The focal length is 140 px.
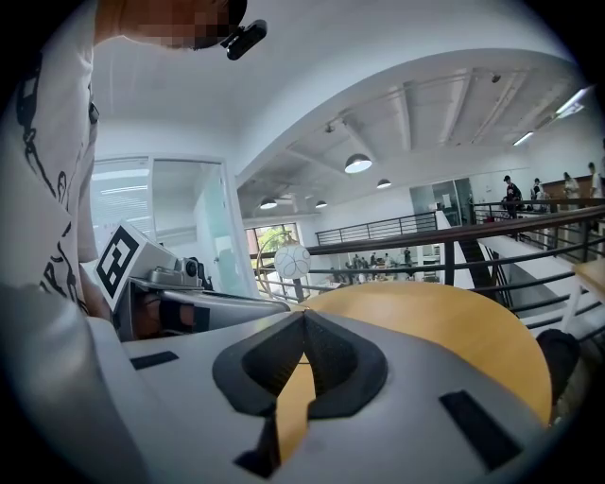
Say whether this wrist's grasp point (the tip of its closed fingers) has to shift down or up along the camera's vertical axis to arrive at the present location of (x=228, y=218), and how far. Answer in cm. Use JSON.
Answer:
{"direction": "up", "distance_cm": 37.2}

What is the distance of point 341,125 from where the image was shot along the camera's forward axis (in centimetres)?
281.8

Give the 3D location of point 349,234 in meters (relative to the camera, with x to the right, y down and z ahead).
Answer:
(2.072, -0.358, 6.248)

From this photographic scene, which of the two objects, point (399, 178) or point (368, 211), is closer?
point (399, 178)

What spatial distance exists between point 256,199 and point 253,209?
1.123 feet

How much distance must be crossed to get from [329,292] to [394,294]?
36.9 cm

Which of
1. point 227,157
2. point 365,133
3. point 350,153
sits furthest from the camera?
point 350,153

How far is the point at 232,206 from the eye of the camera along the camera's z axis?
1.753 metres

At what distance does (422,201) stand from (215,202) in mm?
6416

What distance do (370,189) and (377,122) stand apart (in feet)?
8.829

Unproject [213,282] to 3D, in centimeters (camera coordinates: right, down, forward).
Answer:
(-190.4, 83.4, 270.6)

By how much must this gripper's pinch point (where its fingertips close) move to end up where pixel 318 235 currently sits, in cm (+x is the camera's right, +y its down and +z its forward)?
(75.9, -40.4, 699.3)

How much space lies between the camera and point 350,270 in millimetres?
1144

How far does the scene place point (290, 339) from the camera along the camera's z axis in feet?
0.281

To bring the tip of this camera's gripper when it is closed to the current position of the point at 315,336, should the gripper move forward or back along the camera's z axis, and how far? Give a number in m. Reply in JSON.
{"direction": "back", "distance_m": 0.019}

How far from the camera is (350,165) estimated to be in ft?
7.693

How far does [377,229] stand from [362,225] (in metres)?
0.651

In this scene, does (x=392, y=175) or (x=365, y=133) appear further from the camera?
(x=392, y=175)

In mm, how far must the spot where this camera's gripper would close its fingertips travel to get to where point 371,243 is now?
989

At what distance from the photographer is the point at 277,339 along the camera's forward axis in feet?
0.242

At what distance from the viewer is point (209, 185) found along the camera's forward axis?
189.9 cm

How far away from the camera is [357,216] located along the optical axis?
5.908 m

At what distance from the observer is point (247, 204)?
453.6 cm

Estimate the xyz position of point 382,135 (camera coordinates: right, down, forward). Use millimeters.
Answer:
(2398, -3246, 3419)

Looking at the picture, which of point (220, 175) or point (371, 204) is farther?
point (371, 204)

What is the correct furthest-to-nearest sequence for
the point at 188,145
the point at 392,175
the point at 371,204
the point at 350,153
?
the point at 371,204, the point at 392,175, the point at 350,153, the point at 188,145

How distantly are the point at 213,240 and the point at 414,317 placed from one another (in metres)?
2.678
